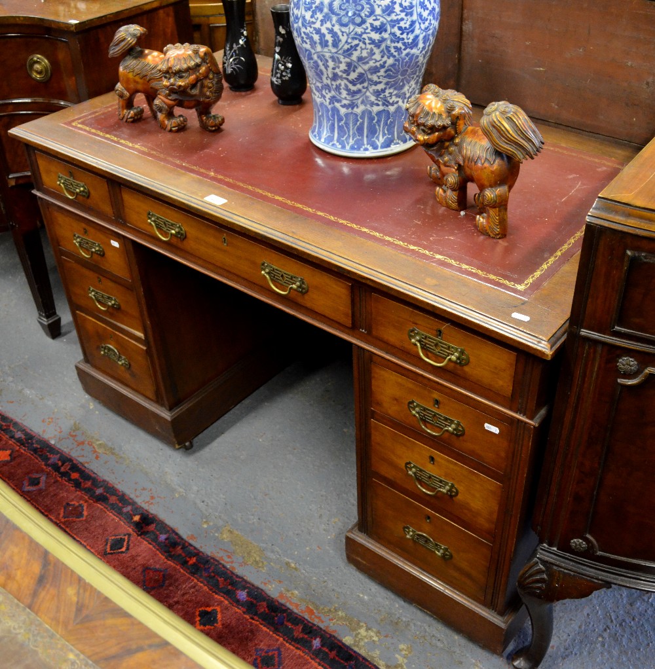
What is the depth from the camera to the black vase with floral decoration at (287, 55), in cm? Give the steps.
Edges: (288, 4), (288, 105)
Actual span parallel to the image plane ≈ 24.3 cm
Apparent span = 105 - 4 = 101 px
Focal length ≈ 770 px
Depth = focal length · actual span / apparent span = 770 · 24.3 / 101 = 185.3 cm
